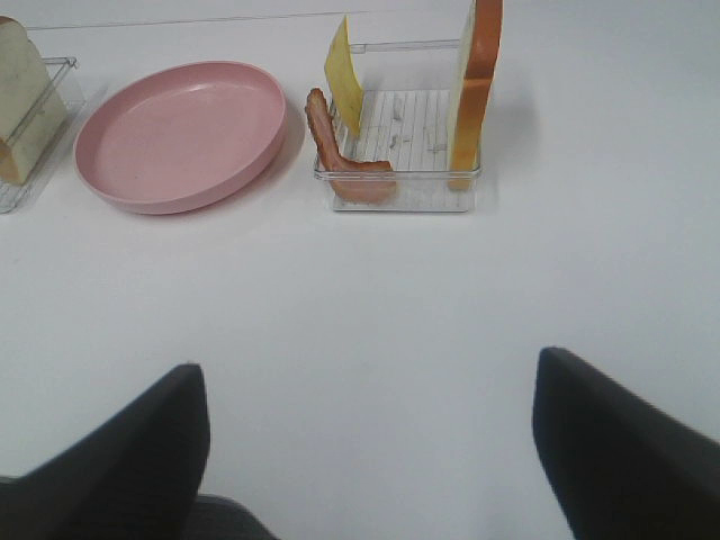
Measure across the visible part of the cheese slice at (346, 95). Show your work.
Actual size ≈ 9.2 cm
Edges: (334, 37), (356, 138)
Size in the image = √((356 − 334)² + (138 − 37)²) = 103 px
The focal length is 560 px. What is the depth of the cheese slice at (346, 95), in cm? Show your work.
Distance from the camera = focal length × actual size / size in the image = 560 × 9.2 / 103 = 50.0 cm
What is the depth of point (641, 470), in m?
0.079
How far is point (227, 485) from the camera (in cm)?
34.5
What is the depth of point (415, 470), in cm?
33.7
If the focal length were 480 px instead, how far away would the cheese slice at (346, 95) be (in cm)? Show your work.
Distance from the camera = focal length × actual size / size in the image = 480 × 9.2 / 103 = 42.9 cm
